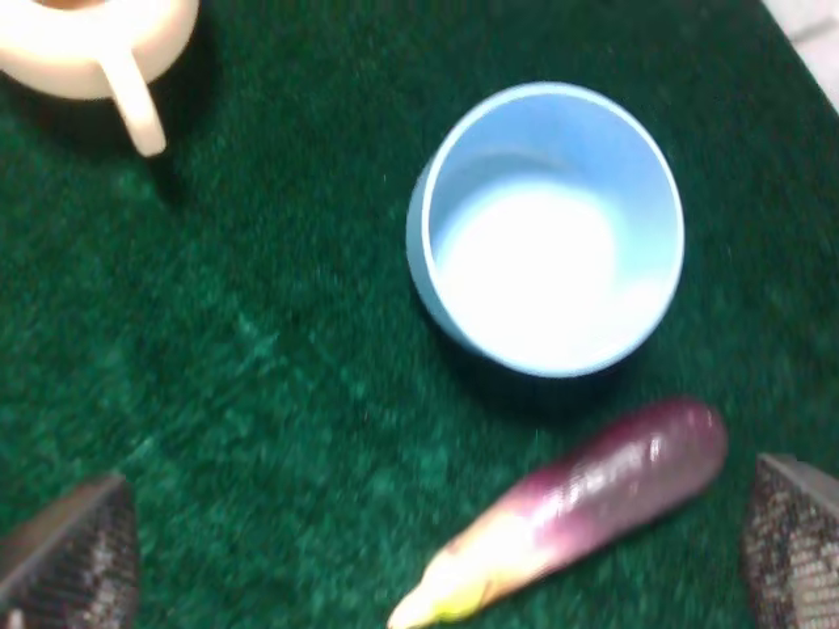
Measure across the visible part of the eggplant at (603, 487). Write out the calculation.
Physical size ≈ 16.6 cm
Opposite edges: (401, 600), (722, 422)
Size in the image = √((722 − 401)² + (600 − 422)²) = 367 px
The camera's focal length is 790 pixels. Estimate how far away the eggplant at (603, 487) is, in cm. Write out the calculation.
Depth = focal length × physical size / size in the image = 790 × 16.6 / 367 = 35.7 cm
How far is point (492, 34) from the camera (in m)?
0.374
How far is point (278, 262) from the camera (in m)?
0.344
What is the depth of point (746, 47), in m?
0.411
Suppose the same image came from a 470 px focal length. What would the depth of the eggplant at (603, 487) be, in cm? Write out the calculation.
Depth = focal length × physical size / size in the image = 470 × 16.6 / 367 = 21.3 cm
